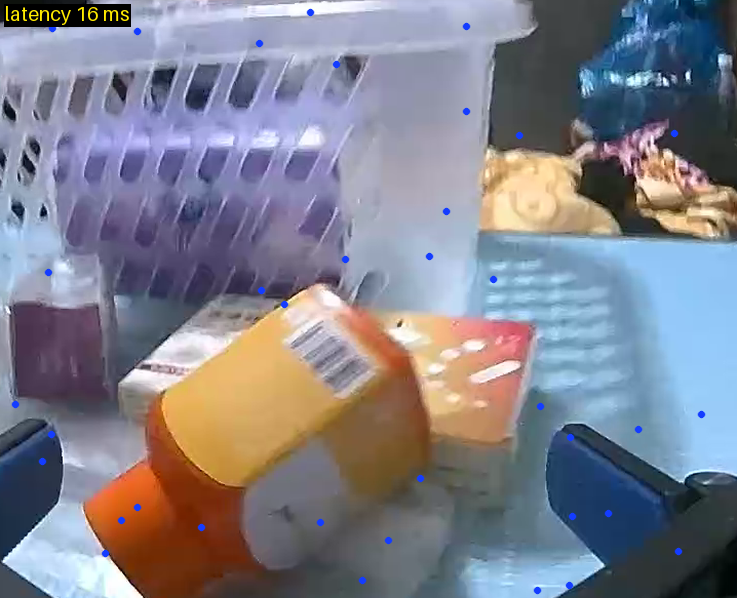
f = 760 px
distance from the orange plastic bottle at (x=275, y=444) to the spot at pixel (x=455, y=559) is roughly 0.07 meters
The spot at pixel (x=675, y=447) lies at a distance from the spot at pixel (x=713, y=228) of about 0.84 meters.
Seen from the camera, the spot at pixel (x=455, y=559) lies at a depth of 0.19 meters.
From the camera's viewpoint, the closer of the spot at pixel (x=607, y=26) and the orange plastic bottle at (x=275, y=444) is the orange plastic bottle at (x=275, y=444).
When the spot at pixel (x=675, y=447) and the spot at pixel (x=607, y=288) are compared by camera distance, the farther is the spot at pixel (x=607, y=288).
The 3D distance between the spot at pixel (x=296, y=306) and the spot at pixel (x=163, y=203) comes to 0.12 meters.
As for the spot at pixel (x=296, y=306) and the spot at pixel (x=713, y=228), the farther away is the spot at pixel (x=713, y=228).
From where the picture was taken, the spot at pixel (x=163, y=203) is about 0.27 meters away.
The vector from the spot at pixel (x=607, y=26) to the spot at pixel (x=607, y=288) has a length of 2.46 meters.
